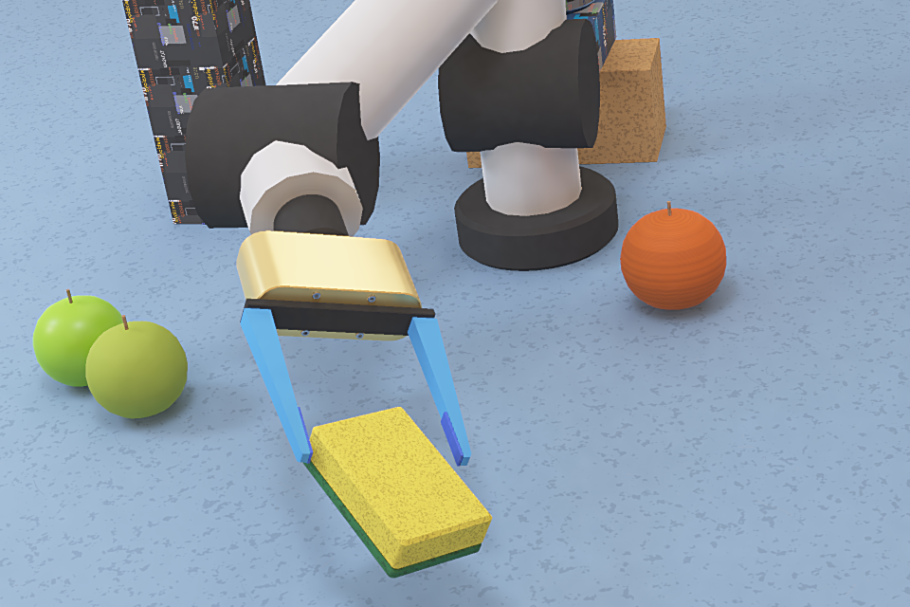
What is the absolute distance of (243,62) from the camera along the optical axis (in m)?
1.370

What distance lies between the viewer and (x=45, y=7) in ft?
6.664

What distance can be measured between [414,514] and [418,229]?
0.514m

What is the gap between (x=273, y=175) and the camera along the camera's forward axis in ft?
3.463

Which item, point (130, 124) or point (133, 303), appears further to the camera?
point (130, 124)

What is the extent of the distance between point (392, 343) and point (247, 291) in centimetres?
21.4

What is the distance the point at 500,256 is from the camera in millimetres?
1262

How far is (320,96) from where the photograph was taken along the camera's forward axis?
1.084 metres

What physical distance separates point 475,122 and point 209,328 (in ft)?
0.806

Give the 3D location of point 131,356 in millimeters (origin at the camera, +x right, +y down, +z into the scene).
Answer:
(-211, 34, 1113)

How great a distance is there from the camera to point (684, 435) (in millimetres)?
1044

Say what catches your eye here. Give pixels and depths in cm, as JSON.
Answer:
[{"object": "sponge", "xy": [396, 491], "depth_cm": 87.6}]

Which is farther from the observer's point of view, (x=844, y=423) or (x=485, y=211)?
(x=485, y=211)

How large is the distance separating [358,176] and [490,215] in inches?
7.43

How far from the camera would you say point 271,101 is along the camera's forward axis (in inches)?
42.94

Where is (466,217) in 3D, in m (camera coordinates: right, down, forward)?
(0.009, -0.064, 1.278)

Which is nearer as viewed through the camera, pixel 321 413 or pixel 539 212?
pixel 321 413

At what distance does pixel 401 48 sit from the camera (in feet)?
3.710
